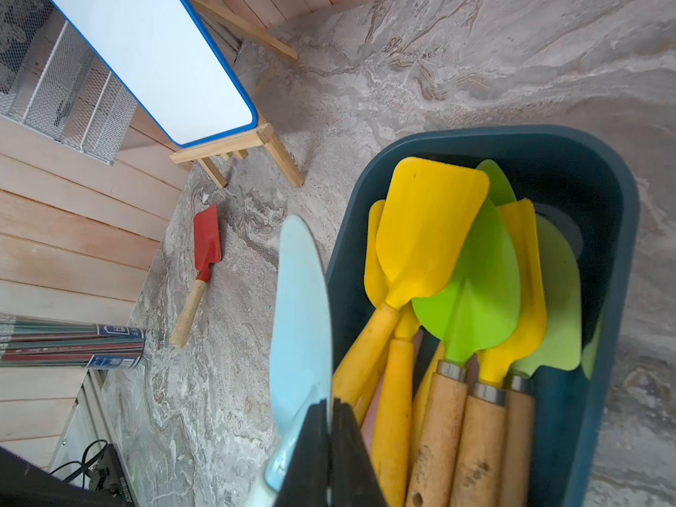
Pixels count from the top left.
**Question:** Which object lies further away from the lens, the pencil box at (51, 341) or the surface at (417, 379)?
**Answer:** The pencil box at (51, 341)

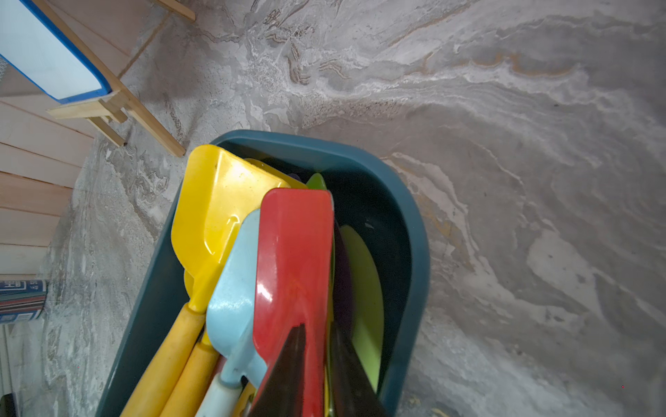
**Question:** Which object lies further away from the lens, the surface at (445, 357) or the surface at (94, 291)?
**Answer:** The surface at (94, 291)

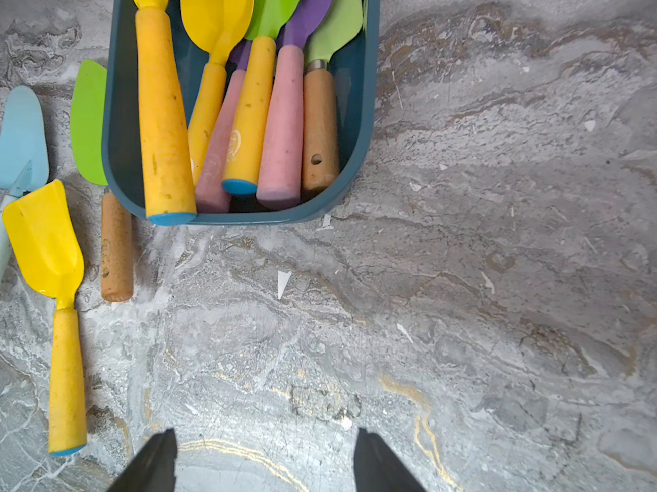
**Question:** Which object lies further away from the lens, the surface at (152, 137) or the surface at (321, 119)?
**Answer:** The surface at (321, 119)

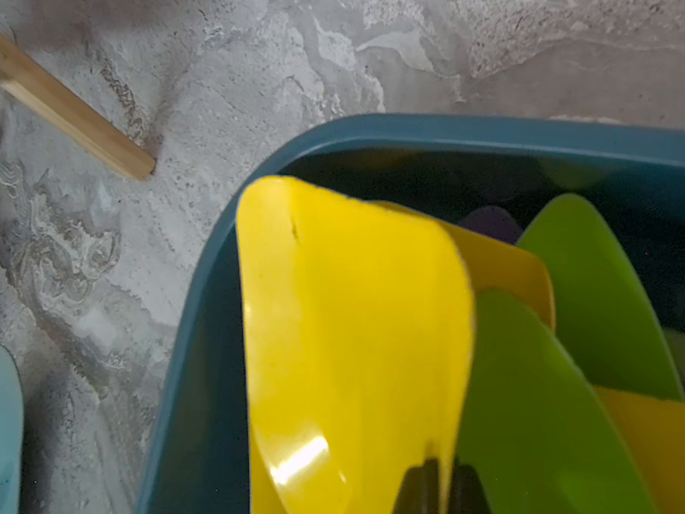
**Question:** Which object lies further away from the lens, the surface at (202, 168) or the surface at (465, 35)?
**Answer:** The surface at (202, 168)

